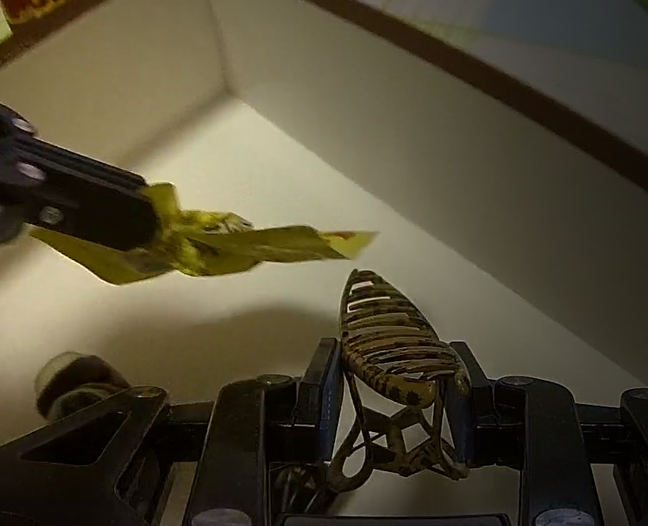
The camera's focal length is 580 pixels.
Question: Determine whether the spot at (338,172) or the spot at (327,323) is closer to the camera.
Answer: The spot at (327,323).

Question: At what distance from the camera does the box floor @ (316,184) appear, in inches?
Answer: 12.7 inches.

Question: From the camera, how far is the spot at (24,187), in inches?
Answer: 4.9 inches.

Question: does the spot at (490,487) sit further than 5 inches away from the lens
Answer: Yep.

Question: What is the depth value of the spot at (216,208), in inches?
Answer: 12.6 inches.

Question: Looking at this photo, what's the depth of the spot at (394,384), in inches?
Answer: 4.4 inches.

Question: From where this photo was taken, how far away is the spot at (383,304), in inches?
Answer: 5.3 inches.

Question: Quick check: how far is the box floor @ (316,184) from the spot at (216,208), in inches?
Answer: 2.3 inches.

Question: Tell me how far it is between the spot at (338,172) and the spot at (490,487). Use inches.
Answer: 7.3 inches.

